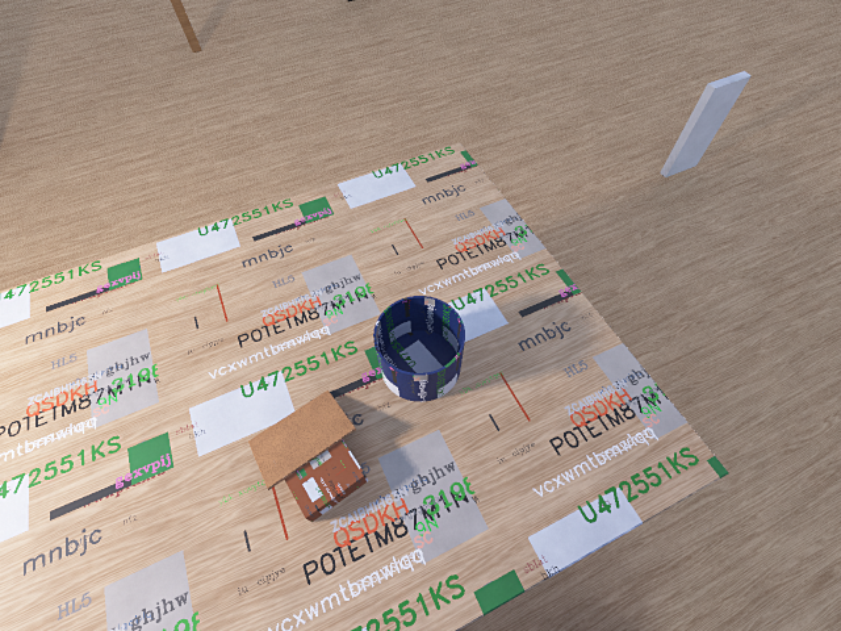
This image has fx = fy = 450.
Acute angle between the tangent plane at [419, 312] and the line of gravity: 1 degree
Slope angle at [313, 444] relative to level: 23 degrees
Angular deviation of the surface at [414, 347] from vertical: 90 degrees
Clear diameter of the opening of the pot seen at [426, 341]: 4.7 inches
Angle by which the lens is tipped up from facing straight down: 32 degrees
